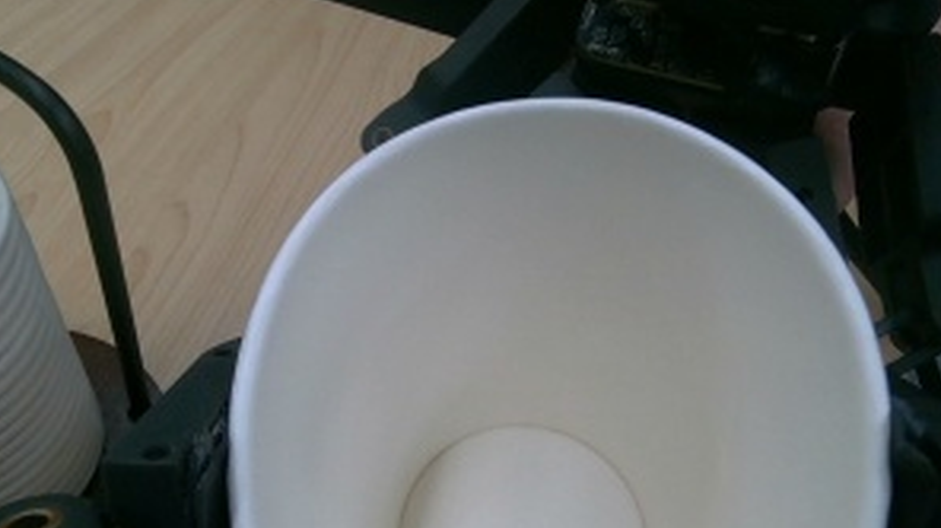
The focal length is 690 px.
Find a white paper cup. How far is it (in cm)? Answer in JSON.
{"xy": [561, 421], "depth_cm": 11.5}
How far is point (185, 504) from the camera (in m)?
0.06
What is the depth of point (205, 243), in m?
0.30
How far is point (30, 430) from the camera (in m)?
0.18
